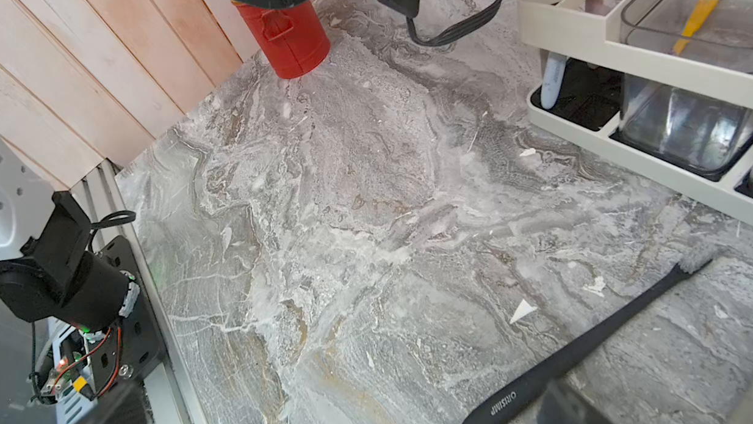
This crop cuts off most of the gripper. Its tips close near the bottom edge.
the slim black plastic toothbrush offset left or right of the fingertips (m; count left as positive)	-0.144
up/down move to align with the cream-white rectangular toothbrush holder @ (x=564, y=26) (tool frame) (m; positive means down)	-0.048
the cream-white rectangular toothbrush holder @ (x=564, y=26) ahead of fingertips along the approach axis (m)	0.228
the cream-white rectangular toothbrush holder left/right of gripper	right
